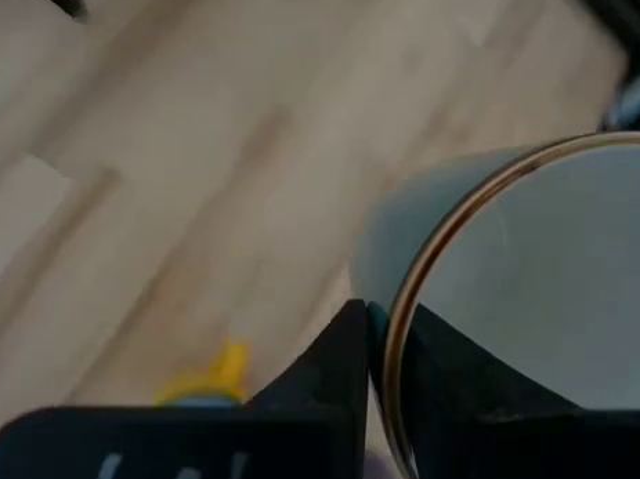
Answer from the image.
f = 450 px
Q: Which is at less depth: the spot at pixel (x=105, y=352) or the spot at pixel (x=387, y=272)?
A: The spot at pixel (x=387, y=272).
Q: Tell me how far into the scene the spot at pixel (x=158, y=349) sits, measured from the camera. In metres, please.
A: Around 0.385 m.
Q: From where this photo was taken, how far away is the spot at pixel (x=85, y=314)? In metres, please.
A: Around 0.369 m.
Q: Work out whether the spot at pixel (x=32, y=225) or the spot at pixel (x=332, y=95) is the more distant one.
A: The spot at pixel (x=332, y=95).
